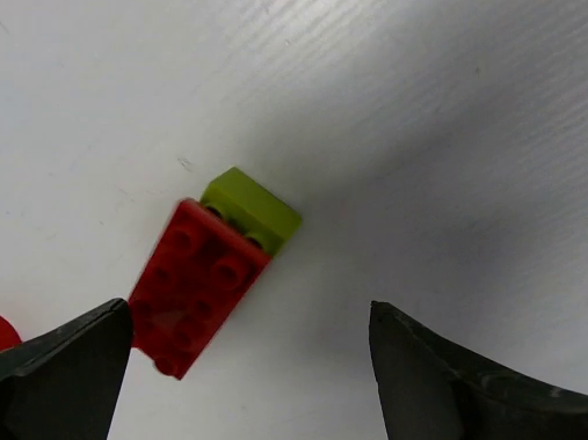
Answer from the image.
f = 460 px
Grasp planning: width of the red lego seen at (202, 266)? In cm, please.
3.1 cm
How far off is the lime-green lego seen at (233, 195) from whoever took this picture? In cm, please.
14.6 cm
